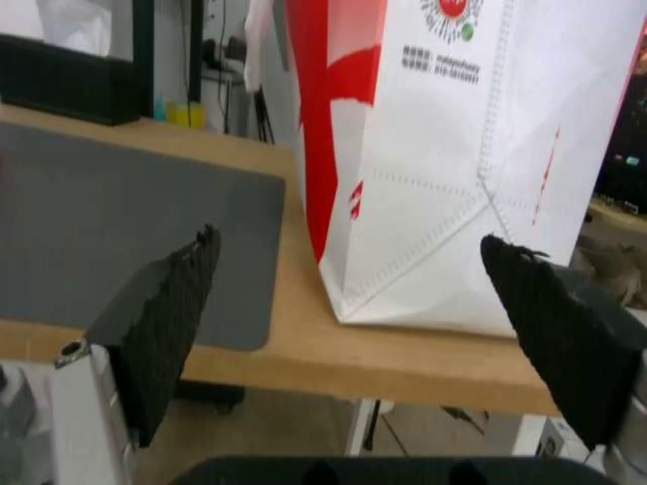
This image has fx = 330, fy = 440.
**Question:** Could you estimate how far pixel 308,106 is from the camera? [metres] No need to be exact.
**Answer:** 0.29

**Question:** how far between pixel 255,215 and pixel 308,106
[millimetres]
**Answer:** 171

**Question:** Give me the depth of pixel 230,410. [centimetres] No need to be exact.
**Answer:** 121

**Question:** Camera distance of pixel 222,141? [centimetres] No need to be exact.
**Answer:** 74

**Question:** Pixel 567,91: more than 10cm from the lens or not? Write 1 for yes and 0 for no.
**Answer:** 1

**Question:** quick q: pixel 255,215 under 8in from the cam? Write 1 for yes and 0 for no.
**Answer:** 0

